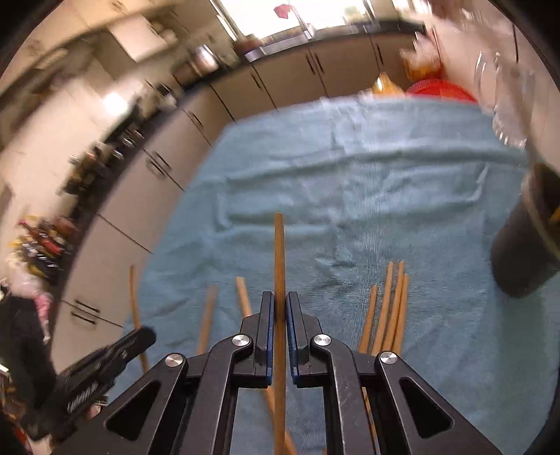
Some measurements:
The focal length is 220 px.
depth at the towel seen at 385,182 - 223 mm
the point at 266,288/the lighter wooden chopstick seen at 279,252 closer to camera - the lighter wooden chopstick seen at 279,252
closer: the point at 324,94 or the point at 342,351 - the point at 342,351
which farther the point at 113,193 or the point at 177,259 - the point at 113,193
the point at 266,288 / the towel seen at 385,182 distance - 181 mm
